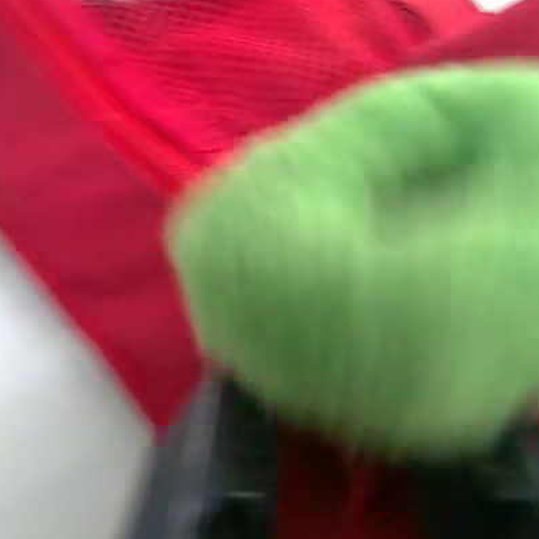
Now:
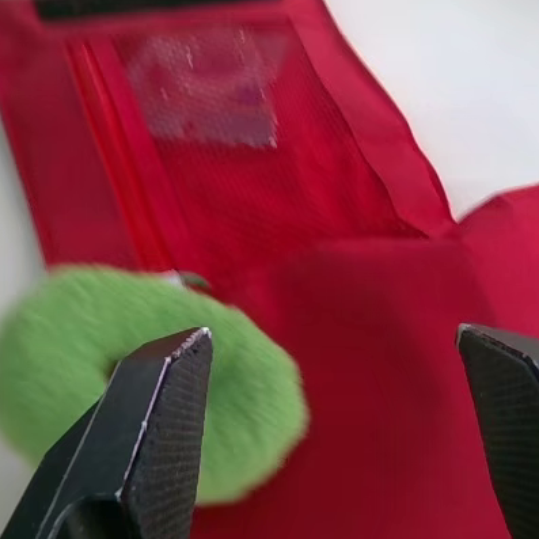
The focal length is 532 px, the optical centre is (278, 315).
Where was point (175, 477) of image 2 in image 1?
on the gripper
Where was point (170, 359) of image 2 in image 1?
on the gripper
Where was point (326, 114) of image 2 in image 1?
out of view
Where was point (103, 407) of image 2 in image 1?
on the gripper
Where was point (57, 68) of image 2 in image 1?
out of view
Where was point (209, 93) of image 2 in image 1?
out of view
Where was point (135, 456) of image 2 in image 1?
on the gripper
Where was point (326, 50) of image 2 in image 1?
out of view
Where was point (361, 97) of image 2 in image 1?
out of view
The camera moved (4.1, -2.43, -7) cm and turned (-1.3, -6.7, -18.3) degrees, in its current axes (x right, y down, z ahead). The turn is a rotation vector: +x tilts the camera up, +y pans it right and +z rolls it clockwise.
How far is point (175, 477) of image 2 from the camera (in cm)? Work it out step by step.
Match in image 1: it moves with the camera, so can't triangulate
Depth ≈ 7.4 cm
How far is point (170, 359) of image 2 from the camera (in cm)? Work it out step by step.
Match in image 1: it moves with the camera, so can't triangulate
Depth ≈ 7.8 cm
